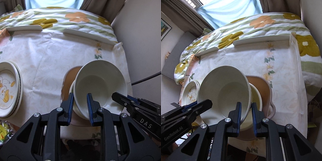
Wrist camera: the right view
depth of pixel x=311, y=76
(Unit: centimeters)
About 31.3 cm
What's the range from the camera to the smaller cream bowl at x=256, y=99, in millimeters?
About 144 mm
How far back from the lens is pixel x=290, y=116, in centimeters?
About 15.8 cm
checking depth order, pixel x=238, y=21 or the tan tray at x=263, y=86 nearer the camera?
The tan tray at x=263, y=86
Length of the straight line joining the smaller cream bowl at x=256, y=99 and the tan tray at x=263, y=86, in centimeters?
About 3.7 cm
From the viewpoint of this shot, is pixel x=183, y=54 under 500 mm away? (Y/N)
N
